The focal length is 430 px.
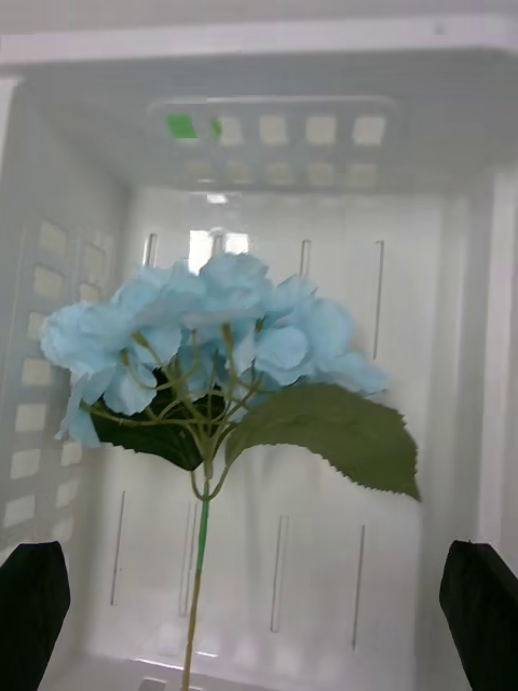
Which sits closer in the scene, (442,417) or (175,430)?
(175,430)

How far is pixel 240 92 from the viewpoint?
0.650 feet

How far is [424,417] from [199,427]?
0.455 feet

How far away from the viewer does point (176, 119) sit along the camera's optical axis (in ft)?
0.733

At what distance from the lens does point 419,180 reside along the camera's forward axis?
25.3 centimetres

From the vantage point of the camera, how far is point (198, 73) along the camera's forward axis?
0.621 feet

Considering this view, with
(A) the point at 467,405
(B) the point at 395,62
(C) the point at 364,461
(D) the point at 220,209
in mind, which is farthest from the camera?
(D) the point at 220,209

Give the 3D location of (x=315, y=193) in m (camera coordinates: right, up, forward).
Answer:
(0.039, 0.101, 0.280)

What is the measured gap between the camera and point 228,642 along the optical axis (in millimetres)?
266

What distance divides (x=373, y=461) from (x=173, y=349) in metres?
0.114

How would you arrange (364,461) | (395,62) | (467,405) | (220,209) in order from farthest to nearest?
1. (220,209)
2. (467,405)
3. (364,461)
4. (395,62)

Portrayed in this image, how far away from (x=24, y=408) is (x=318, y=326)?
16.3 centimetres

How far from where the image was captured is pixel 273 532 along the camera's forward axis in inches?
10.55

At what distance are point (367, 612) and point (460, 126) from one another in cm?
27.8

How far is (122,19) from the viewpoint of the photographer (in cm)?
32.8

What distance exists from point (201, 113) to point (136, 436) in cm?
17.4

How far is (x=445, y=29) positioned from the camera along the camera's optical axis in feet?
0.551

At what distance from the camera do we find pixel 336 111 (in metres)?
0.206

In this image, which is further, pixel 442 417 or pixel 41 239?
pixel 442 417

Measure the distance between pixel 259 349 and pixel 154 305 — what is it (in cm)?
5.5

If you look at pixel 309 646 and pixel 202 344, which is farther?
pixel 309 646

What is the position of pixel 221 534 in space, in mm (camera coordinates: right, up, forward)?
(-23, -122, 273)

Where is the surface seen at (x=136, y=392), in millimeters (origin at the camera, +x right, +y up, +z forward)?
(-63, -24, 221)
